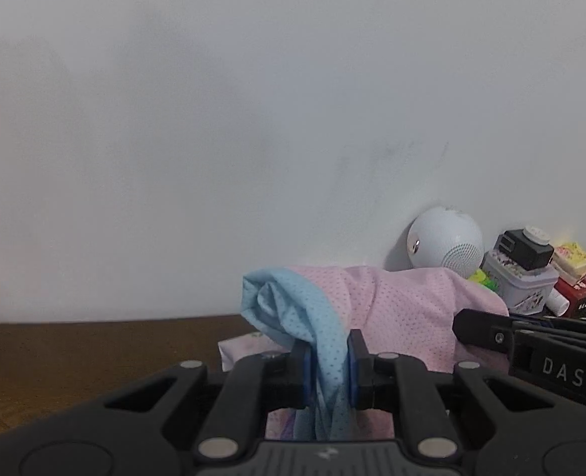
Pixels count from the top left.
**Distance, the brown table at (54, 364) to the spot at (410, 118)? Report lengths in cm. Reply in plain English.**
About 40.0 centimetres apart.

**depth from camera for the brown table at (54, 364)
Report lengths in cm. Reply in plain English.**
25.4 centimetres.

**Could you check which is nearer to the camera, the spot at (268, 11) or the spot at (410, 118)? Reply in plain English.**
The spot at (268, 11) is in front.

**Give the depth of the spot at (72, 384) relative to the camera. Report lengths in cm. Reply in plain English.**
Roughly 24.3 centimetres.

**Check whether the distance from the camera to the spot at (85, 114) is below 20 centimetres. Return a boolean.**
False

